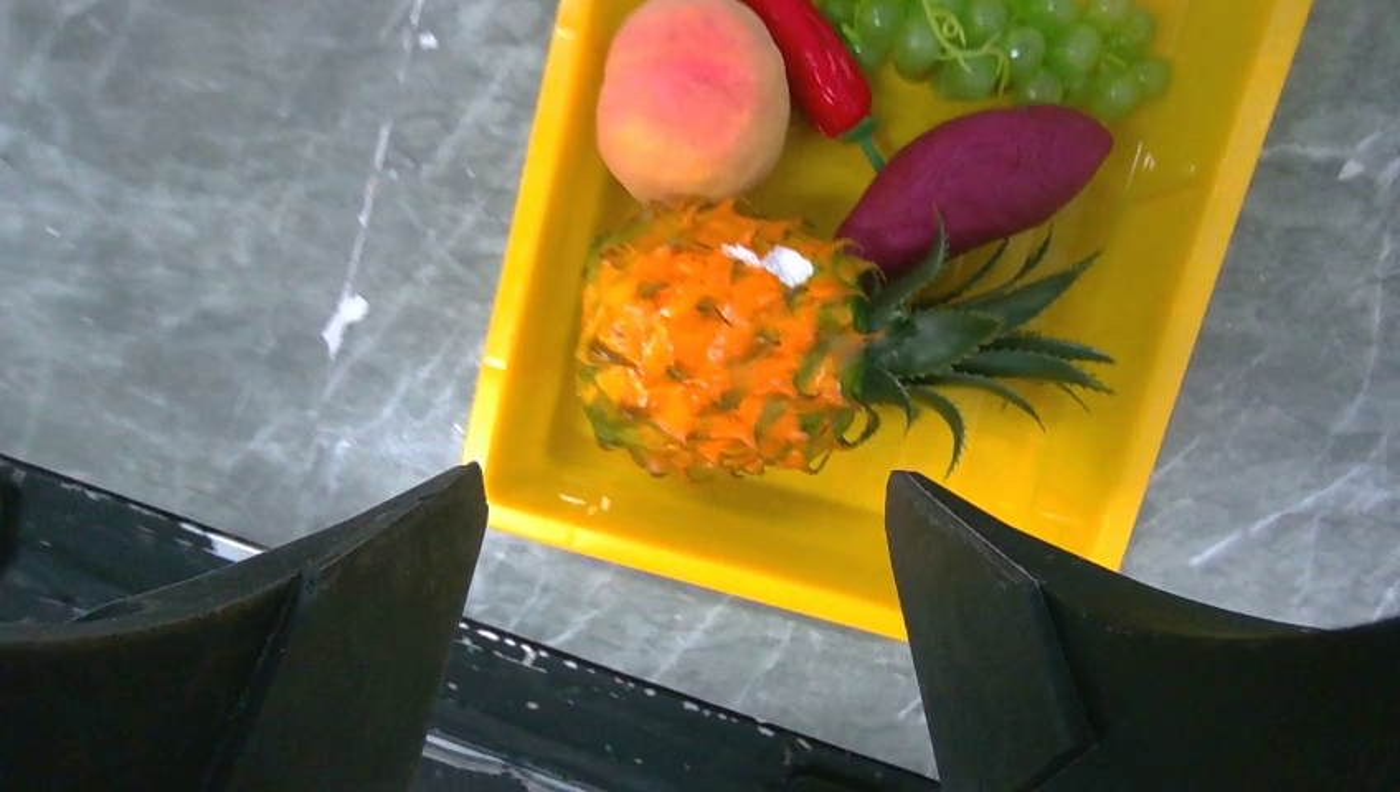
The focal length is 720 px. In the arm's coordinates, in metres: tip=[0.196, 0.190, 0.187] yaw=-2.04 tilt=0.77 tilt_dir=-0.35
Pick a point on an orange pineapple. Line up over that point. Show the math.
Orange pineapple: at (745, 358)
Where the gripper would land: (724, 424)
Gap right in the image ≈ 0.006 m
Gap up in the image ≈ 0.021 m
Image right, in the arm's axes = (cos(yaw), sin(yaw)) = (cos(-2.04), sin(-2.04)) = (-0.452, -0.892)
Image up, in the arm's axes = (-sin(yaw), cos(yaw)) = (0.892, -0.452)
Move = gap right · image right + gap up · image up = 0.006 · (-0.452, -0.892) + 0.021 · (0.892, -0.452) = (0.016, -0.015) m
Goal = tip + move = (0.196, 0.190) + (0.016, -0.015) = (0.212, 0.175) m
Distance to move = √(0.016² + (-0.015)²) = 0.022 m
Lined up already (within 0.02 m)? 0.022 ≥ 0.02, so no
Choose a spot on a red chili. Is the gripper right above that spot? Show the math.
Red chili: at (829, 83)
Where the gripper would land: (724, 424)
Gap right in the image ≈ 0.034 m
Gap up in the image ≈ 0.125 m
Image right, in the arm's axes = (cos(yaw), sin(yaw)) = (cos(-2.04), sin(-2.04)) = (-0.452, -0.892)
Image up, in the arm's axes = (-sin(yaw), cos(yaw)) = (0.892, -0.452)
Move = gap right · image right + gap up · image up = 0.034 · (-0.452, -0.892) + 0.125 · (0.892, -0.452) = (0.096, -0.087) m
Goal = tip + move = (0.196, 0.190) + (0.096, -0.087) = (0.292, 0.103) m
Distance to move = √(0.096² + (-0.087)²) = 0.130 m
Lined up (within 0.02 m)? 0.130 ≥ 0.02, so no
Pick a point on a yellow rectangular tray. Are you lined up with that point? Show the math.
Yellow rectangular tray: at (775, 537)
Where the gripper would land: (724, 424)
Gap right in the image ≈ 0.014 m
Gap up in the image ≈ -0.060 m
Image right, in the arm's axes = (cos(yaw), sin(yaw)) = (cos(-2.04), sin(-2.04)) = (-0.452, -0.892)
Image up, in the arm's axes = (-sin(yaw), cos(yaw)) = (0.892, -0.452)
Move = gap right · image right + gap up · image up = 0.014 · (-0.452, -0.892) + (-0.060) · (0.892, -0.452) = (-0.060, 0.015) m
Goal = tip + move = (0.196, 0.190) + (-0.060, 0.015) = (0.136, 0.205) m
Distance to move = √((-0.060)² + 0.015²) = 0.062 m
Lined up (within 0.02 m)? 0.062 ≥ 0.02, so no
